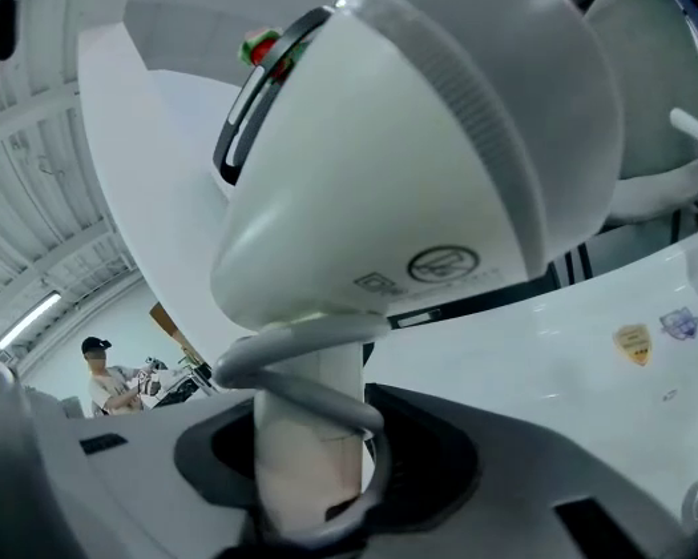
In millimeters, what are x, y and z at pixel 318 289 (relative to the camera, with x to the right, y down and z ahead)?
(-10, 3, 68)

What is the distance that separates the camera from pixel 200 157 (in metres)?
0.399

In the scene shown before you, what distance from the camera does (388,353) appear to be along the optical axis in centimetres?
31.3

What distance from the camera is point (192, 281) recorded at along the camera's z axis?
0.329m

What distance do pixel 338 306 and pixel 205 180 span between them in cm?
53.9

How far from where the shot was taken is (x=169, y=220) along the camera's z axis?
12.61 inches

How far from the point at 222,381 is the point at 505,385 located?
0.241 metres

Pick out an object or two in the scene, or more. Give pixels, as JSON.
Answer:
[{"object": "grey cord", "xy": [309, 337]}]

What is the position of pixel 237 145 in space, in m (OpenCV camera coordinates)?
(-0.245, -0.303, 0.365)

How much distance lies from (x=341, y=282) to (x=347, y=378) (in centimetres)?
4.0

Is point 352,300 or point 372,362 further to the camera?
point 372,362

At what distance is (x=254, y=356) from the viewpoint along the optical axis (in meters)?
0.063

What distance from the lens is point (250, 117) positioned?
316mm

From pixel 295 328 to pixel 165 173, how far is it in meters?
0.547

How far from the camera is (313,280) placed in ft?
0.213

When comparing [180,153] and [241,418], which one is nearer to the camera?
[241,418]

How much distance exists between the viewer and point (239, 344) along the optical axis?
2.59 inches

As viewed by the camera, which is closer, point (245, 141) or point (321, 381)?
point (321, 381)
